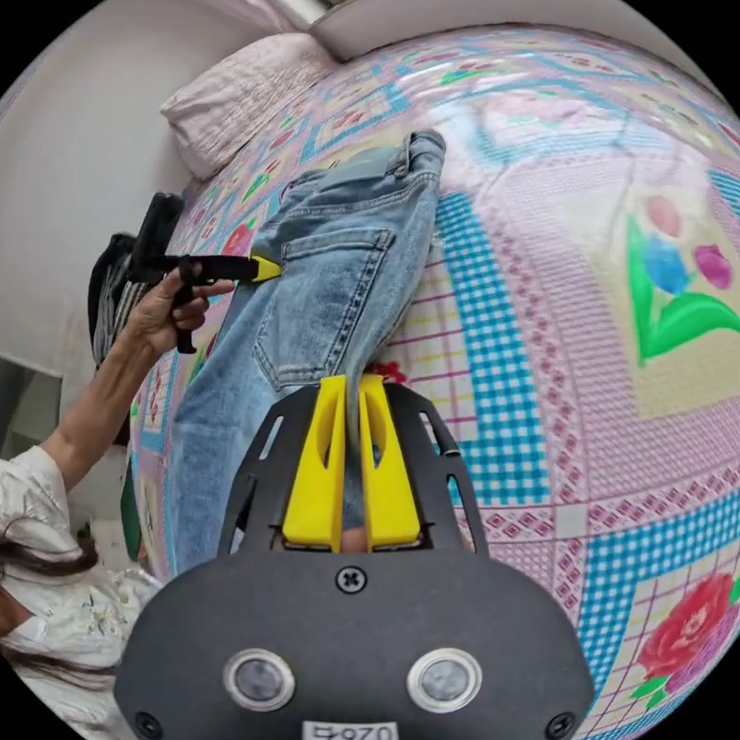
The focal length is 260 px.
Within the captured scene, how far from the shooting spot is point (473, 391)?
133mm

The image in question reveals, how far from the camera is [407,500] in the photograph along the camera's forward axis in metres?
0.066

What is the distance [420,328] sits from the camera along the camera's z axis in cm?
15.8

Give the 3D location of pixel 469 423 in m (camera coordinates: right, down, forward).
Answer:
(0.053, 0.028, 0.130)

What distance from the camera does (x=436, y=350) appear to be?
0.149m

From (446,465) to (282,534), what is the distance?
0.170 feet

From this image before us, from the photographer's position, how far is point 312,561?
0.045 meters

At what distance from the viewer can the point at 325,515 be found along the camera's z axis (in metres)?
0.062

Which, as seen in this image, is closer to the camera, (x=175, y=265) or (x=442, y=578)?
(x=442, y=578)

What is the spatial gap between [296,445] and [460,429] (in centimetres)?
8.8

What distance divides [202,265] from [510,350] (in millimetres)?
254

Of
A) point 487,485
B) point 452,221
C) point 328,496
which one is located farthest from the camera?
point 452,221

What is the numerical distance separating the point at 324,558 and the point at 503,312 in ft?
0.469

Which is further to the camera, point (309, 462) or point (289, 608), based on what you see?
point (309, 462)

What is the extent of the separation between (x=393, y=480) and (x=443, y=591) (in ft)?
0.115

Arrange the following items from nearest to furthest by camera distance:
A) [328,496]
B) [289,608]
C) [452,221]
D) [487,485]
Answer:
[289,608] < [328,496] < [487,485] < [452,221]

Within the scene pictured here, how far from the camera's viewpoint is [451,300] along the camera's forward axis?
15.3cm

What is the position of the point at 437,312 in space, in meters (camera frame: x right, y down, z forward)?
(0.041, -0.035, 0.155)

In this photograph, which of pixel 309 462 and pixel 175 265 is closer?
pixel 309 462

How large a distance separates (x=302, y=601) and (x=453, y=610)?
3.0cm

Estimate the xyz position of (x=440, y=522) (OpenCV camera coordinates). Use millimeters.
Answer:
(19, 40, 60)

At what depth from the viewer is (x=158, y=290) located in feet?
0.641

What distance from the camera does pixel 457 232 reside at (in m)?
0.163
